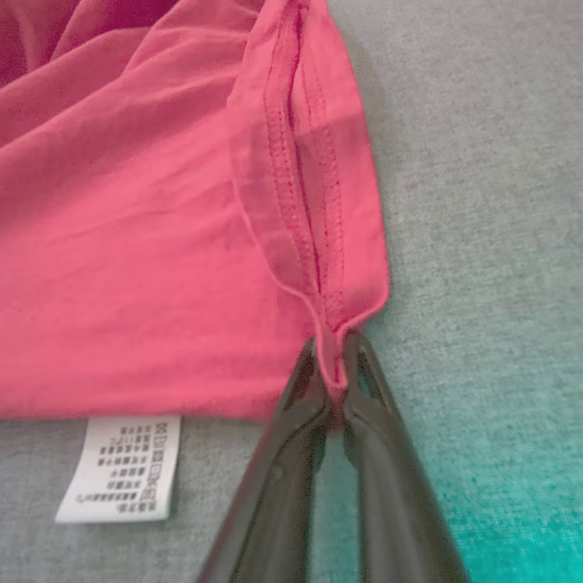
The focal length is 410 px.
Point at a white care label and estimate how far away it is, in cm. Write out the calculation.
Pixel: (117, 465)
Opposite edges: (117, 418), (119, 523)
Apparent span = √((119 − 117)² + (523 − 418)²) = 105 px
Physical span ≈ 2.4 cm
Distance = focal length × physical span / apparent span = 410 × 2.4 / 105 = 9.4 cm
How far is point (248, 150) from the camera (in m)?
0.121
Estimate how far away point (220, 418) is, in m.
0.098
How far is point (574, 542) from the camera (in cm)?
7.4
